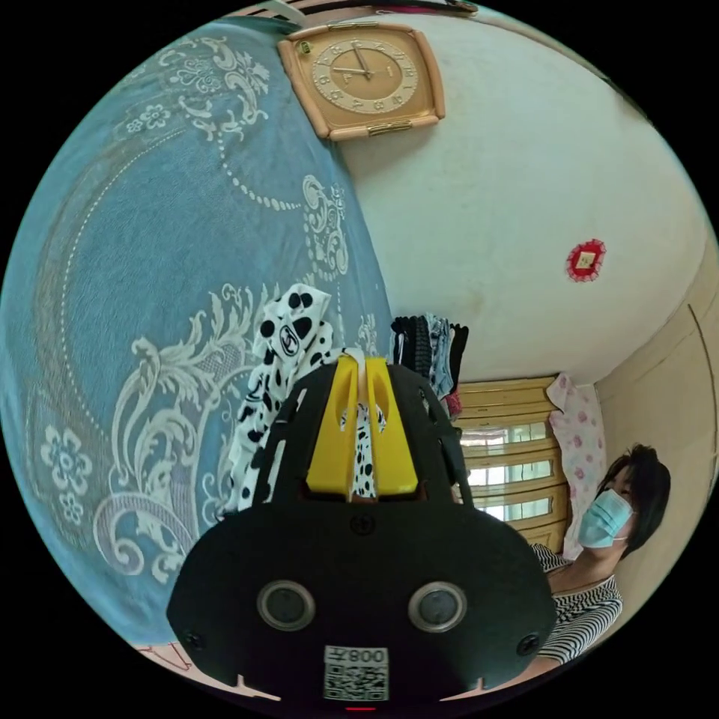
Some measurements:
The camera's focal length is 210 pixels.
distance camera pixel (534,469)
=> 177 centimeters
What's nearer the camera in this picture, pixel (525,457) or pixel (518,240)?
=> pixel (518,240)
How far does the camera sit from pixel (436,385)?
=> 120 centimeters
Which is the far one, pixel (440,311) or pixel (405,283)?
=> pixel (440,311)
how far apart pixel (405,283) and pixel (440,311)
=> 37 centimeters
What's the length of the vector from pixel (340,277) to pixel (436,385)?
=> 88 centimeters
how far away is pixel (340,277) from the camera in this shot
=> 57 centimeters
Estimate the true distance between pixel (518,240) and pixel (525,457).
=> 230 centimeters
